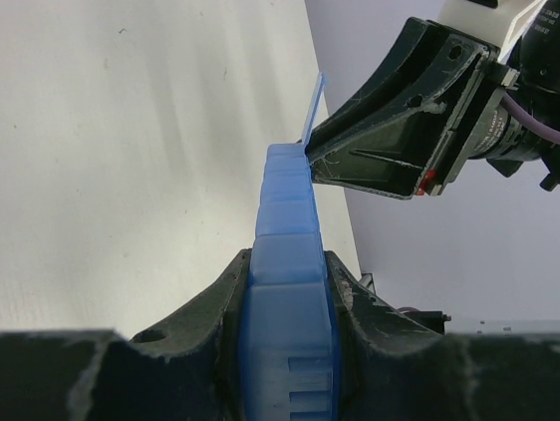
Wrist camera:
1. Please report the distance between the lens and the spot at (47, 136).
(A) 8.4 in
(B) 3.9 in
(A) 8.4 in
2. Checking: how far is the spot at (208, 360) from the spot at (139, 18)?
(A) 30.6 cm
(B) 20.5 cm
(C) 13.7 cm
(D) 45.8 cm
(A) 30.6 cm
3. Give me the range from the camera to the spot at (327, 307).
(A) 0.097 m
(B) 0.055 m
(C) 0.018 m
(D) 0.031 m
(A) 0.097 m
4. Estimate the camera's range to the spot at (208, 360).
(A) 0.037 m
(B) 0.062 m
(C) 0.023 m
(B) 0.062 m
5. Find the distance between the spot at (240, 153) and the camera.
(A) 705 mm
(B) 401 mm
(B) 401 mm
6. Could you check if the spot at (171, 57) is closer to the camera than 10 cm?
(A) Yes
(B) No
(B) No
